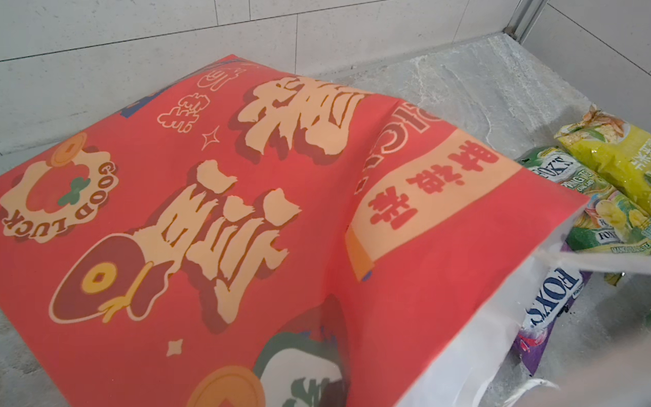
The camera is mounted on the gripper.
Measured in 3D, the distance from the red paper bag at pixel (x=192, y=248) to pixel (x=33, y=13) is 30.6 cm.
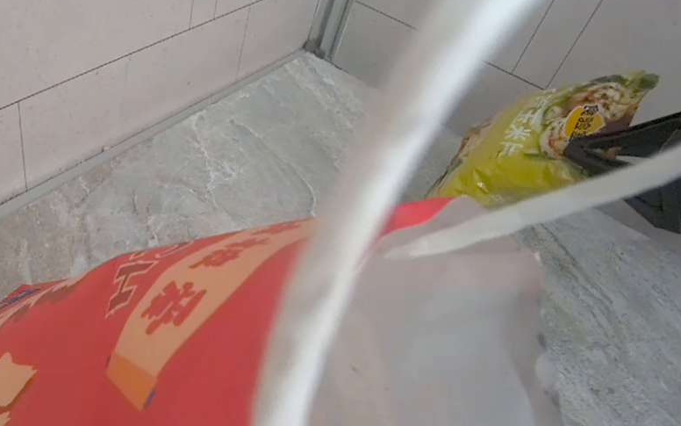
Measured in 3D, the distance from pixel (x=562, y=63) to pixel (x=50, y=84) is 56.7 cm.
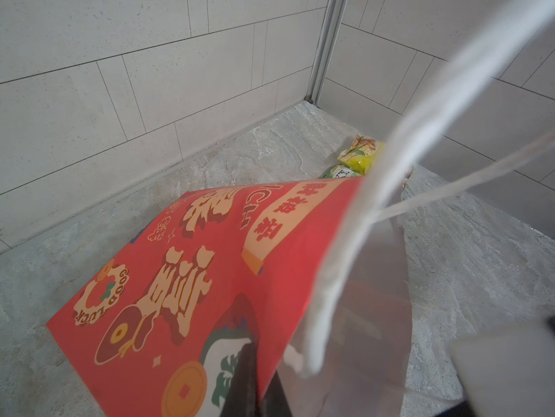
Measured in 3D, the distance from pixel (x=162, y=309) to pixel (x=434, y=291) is 41.5 cm.
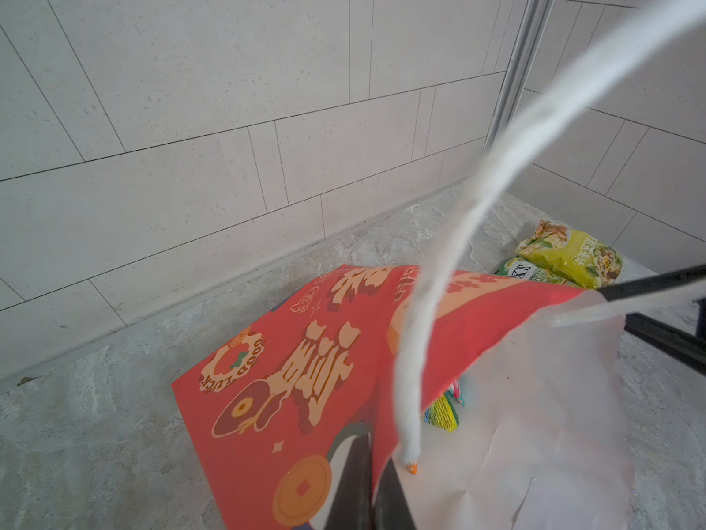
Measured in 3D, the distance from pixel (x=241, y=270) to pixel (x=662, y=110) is 76.2 cm.
